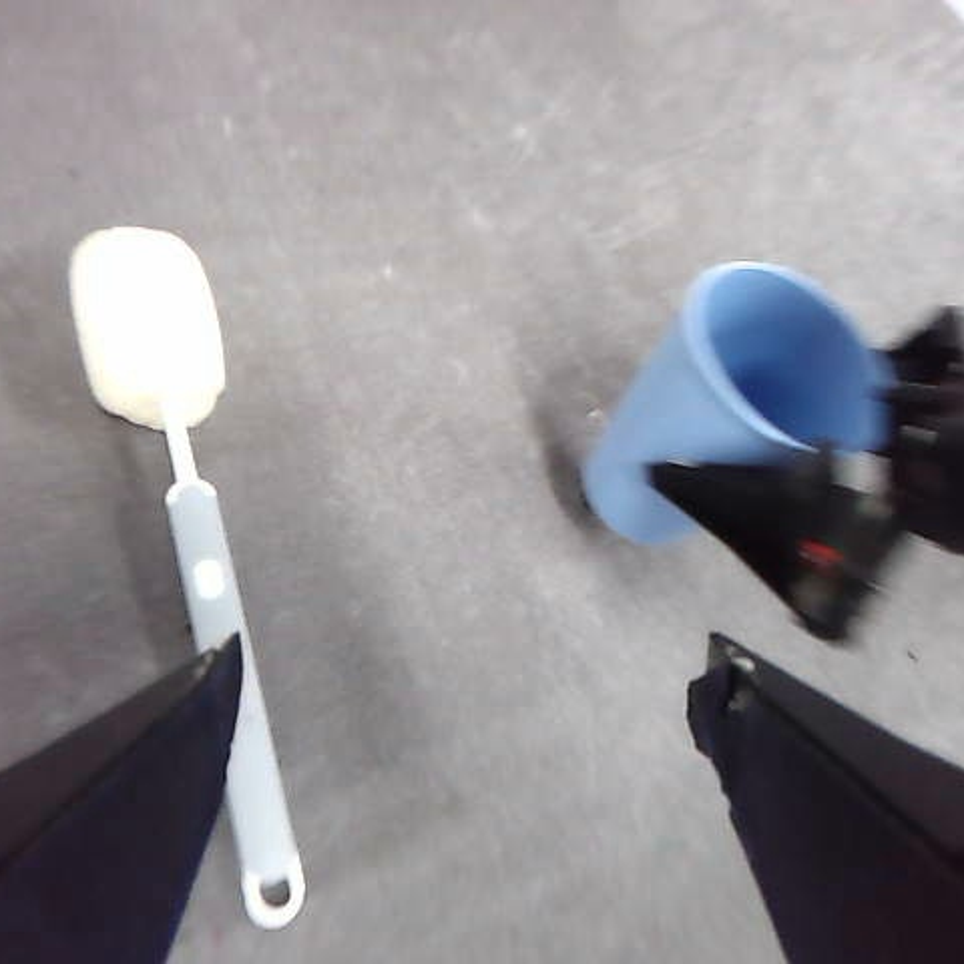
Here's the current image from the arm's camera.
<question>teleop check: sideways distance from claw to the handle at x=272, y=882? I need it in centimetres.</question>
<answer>left: 7.0</answer>
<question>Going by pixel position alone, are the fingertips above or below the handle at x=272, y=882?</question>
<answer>above</answer>
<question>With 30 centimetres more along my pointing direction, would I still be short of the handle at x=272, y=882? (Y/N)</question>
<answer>N</answer>
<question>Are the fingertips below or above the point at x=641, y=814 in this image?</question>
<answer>above</answer>
